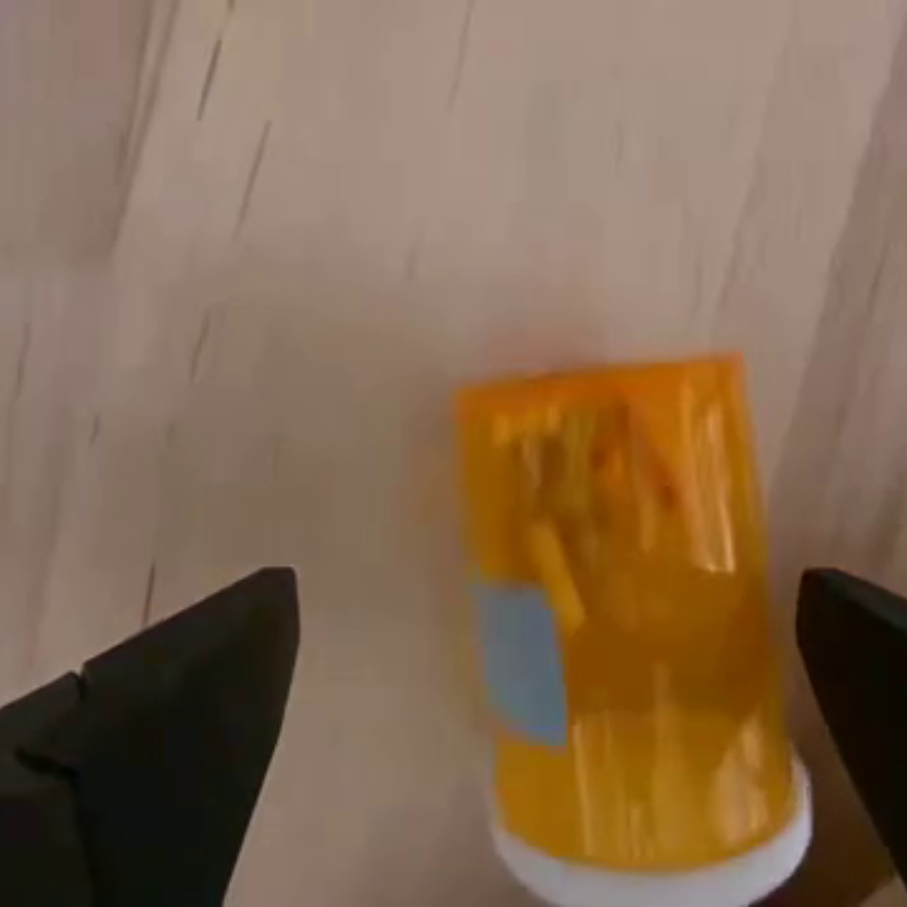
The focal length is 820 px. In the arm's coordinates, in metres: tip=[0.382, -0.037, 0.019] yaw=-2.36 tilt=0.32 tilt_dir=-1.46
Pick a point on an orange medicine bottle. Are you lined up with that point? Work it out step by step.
Orange medicine bottle: at (626, 605)
Spot straight below the gripper: (556, 597)
Gap right in the picture ≈ 0.005 m
Gap up in the picture ≈ 0.002 m
Picture right, in the arm's axes = (cos(yaw), sin(yaw)) = (cos(-2.36), sin(-2.36)) = (-0.710, -0.704)
Picture up, in the arm's axes = (-sin(yaw), cos(yaw)) = (0.704, -0.710)
Move = gap right × picture right + gap up × picture up = 0.005 × (-0.710, -0.704) + 0.002 × (0.704, -0.710) = (-0.002, -0.005) m
New position = tip + move = (0.382, -0.037) + (-0.002, -0.005) = (0.380, -0.042) m
Distance to move = √((-0.002)² + (-0.005)²) = 0.005 m
Lined up (within 0.02 m)? 0.005 < 0.02, so yes
